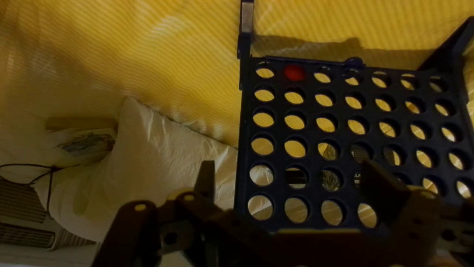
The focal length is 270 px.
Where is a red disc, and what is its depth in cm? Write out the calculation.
Pixel: (294, 72)
Edges: (284, 73), (304, 73)
Span in the image = 304 − 284 = 20 px
Physical span ≈ 2.5 cm
Distance from the camera = focal length × physical span ÷ span in the image = 270 × 2.5 ÷ 20 = 33.8 cm
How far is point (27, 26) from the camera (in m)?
0.35
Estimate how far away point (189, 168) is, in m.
0.53
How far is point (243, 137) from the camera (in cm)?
27.9
